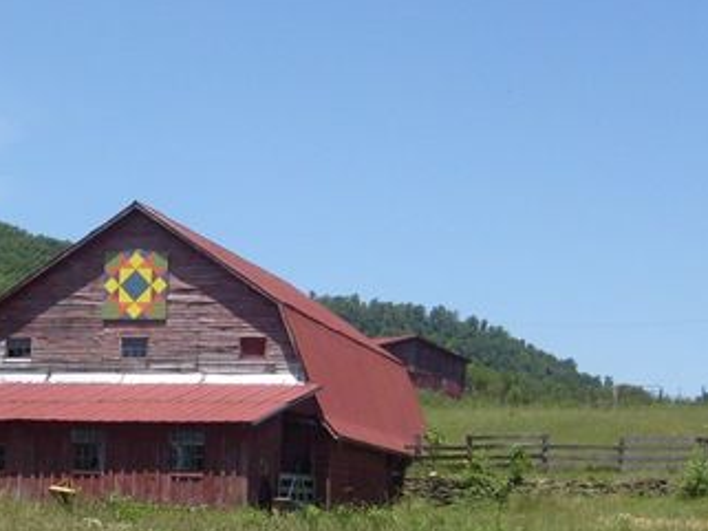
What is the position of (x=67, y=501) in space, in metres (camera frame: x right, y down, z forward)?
(-6.15, 5.09, 32.18)

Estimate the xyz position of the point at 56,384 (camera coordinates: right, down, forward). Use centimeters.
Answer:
(-761, 306, 3828)

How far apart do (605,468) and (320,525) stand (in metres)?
20.9

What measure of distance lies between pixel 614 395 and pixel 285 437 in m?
29.9

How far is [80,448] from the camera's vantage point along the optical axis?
114 ft

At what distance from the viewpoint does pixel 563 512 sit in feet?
111

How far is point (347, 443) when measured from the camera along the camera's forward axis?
3855 cm

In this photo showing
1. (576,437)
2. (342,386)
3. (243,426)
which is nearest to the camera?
(243,426)

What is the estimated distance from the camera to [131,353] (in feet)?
127

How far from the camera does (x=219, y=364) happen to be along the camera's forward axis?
38.1 m

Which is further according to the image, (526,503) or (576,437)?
(576,437)

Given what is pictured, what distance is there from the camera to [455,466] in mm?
42213

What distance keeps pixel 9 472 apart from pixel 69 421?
228 cm

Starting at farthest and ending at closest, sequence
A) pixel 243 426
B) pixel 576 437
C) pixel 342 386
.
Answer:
pixel 576 437 → pixel 342 386 → pixel 243 426

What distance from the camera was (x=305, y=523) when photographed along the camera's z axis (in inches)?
985

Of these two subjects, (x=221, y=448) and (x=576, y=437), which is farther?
(x=576, y=437)

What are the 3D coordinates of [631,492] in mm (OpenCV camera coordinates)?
(7040, 5809, 39927)

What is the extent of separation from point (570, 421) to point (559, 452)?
40.0 ft

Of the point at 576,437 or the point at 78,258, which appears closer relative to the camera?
the point at 78,258

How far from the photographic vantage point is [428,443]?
46.4 metres

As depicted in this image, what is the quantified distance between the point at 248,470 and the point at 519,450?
10.3 metres

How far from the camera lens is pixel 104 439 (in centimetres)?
3461

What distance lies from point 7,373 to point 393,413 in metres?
12.5
